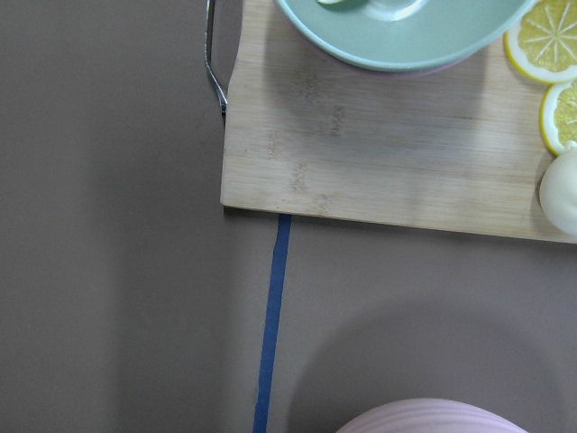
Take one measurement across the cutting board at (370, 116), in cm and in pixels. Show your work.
Real size ≈ 19.9 cm
Opposite edges: (229, 101), (539, 134)
Size in pixels = √((539 − 229)² + (134 − 101)²) = 312 px
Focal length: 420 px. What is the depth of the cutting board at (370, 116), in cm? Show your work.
Depth = focal length × real size ÷ size in pixels = 420 × 19.9 ÷ 312 = 26.8 cm
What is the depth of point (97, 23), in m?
0.281
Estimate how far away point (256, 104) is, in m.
0.270
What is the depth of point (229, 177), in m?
0.277
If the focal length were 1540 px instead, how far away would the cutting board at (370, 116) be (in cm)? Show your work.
Depth = focal length × real size ÷ size in pixels = 1540 × 19.9 ÷ 312 = 98.2 cm
